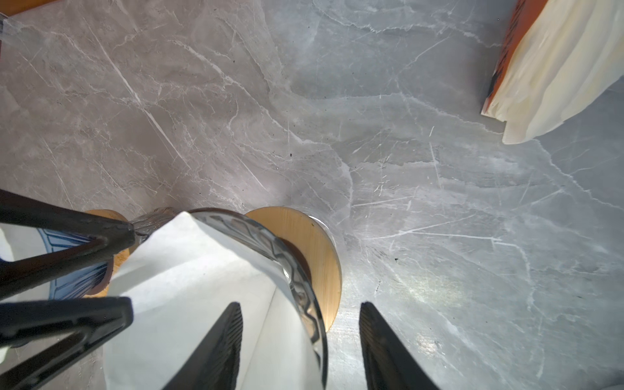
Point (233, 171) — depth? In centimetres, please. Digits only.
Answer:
31.1
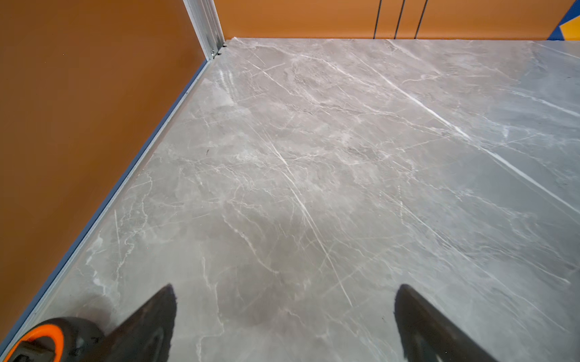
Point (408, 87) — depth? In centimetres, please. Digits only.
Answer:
32.3
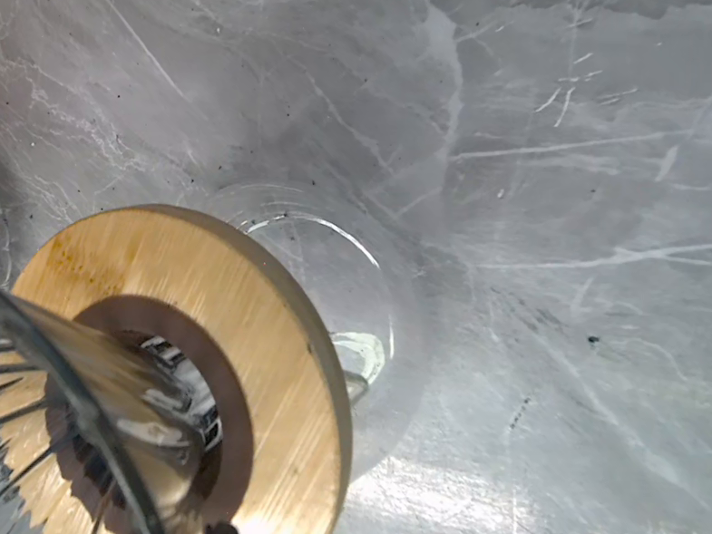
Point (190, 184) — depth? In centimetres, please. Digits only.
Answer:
26.4
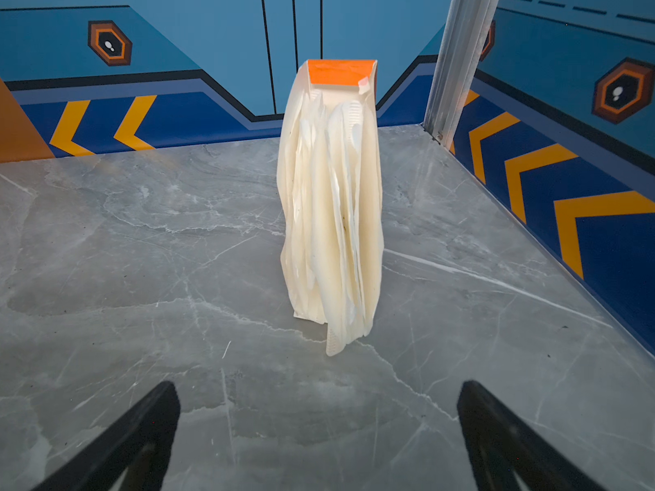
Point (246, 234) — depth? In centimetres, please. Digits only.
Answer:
26.5
